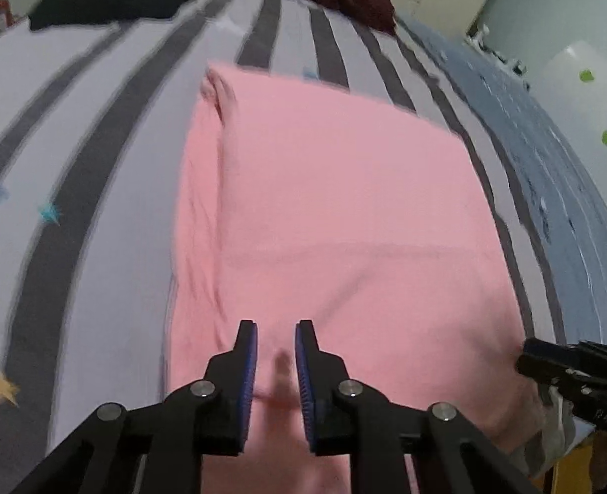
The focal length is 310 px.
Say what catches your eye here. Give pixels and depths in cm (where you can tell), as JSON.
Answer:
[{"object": "striped bed cover", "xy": [35, 171], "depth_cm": 16.4}, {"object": "pink garment", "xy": [334, 231], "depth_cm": 19.2}, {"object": "blue patterned cover", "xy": [559, 181]}, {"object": "black garment", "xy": [110, 3]}]

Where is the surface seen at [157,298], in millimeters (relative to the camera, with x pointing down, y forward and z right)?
(29, 159, -82)

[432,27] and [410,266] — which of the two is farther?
[432,27]

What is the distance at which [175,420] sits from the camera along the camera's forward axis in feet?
0.198

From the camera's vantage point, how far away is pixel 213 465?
118 millimetres

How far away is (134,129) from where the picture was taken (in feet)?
0.694

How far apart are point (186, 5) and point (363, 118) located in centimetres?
39.2

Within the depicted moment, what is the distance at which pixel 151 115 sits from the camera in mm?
224

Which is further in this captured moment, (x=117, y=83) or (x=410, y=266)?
(x=117, y=83)

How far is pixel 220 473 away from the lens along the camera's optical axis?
0.385 ft

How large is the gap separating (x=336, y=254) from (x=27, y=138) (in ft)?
0.903

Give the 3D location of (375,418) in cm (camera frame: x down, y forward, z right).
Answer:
(4.2, 6.6, 1.9)

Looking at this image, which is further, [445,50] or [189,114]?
[445,50]

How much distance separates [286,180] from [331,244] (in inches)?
2.10

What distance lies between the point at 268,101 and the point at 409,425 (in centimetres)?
24.6

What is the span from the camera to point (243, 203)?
0.182 metres

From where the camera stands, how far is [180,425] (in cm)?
5.9

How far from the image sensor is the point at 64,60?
0.233 metres
